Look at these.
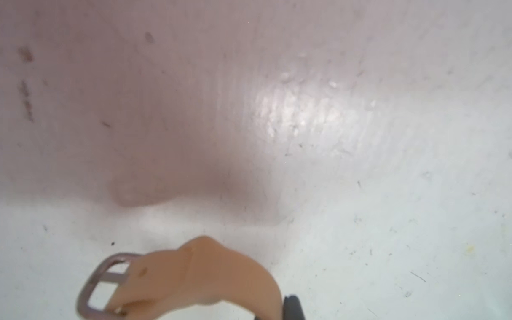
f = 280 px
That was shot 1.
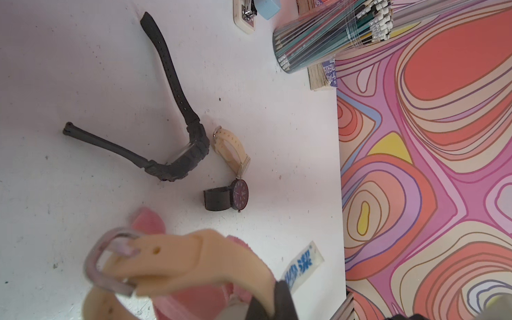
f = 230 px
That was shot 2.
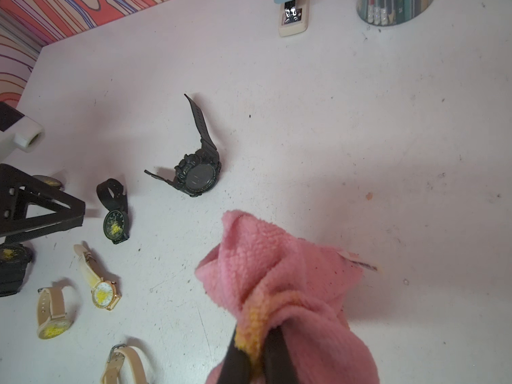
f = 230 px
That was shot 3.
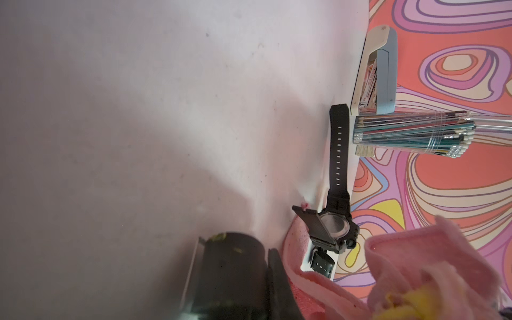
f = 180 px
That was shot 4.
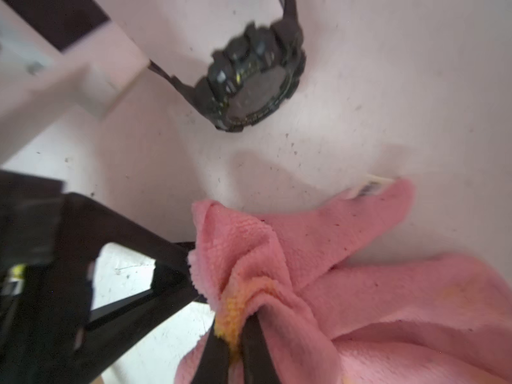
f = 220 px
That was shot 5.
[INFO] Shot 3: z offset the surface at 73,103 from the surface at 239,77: 14.8 centimetres
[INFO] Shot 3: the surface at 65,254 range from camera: 35.7 centimetres
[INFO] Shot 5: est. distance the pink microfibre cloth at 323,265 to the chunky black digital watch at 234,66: 9.9 centimetres
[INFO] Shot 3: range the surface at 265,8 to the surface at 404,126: 27.8 centimetres
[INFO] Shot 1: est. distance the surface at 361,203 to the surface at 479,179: 5.3 centimetres
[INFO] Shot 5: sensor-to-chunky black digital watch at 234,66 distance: 8.6 centimetres
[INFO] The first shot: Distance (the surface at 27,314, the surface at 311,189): 12.3 centimetres
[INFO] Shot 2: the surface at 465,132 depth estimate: 52.8 centimetres
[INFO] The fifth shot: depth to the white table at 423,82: 12.7 centimetres
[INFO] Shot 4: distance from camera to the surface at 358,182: 72.0 centimetres
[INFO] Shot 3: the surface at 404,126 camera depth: 23.0 centimetres
